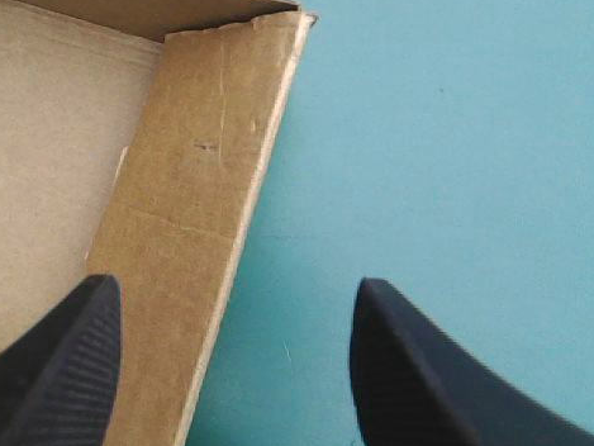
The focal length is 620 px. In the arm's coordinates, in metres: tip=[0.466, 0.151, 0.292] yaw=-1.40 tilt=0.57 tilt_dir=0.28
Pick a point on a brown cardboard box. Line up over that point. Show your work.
Brown cardboard box: at (37, 94)
Spot straight below the gripper: (254, 299)
Gap right in the picture ≈ -0.111 m
Gap up in the picture ≈ 0.099 m
Picture right, in the arm's axes = (cos(yaw), sin(yaw)) = (cos(-1.40), sin(-1.40)) = (0.170, -0.985)
Picture up, in the arm's axes = (-sin(yaw), cos(yaw)) = (0.985, 0.170)
Move = gap right × picture right + gap up × picture up = -0.111 × (0.170, -0.985) + 0.099 × (0.985, 0.170) = (0.079, 0.126) m
Goal = tip + move = (0.466, 0.151) + (0.079, 0.126) = (0.545, 0.277) m
Distance to move = √(0.079² + 0.126²) = 0.149 m
Already lined up (within 0.02 m)? 0.149 ≥ 0.02, so no
